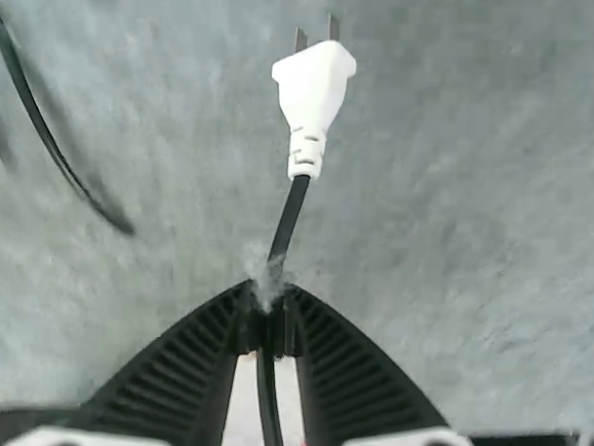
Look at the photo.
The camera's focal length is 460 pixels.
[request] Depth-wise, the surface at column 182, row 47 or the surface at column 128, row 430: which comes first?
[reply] The surface at column 128, row 430
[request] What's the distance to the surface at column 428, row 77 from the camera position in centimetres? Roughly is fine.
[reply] 18 cm
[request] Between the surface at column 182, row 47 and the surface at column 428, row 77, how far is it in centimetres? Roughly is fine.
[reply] 10 cm
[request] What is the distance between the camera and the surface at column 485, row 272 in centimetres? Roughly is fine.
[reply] 22 cm
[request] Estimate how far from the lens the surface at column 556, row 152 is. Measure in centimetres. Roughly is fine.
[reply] 19 cm
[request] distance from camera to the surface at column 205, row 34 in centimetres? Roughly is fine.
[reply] 18 cm
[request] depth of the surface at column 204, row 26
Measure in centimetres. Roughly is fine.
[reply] 18 cm
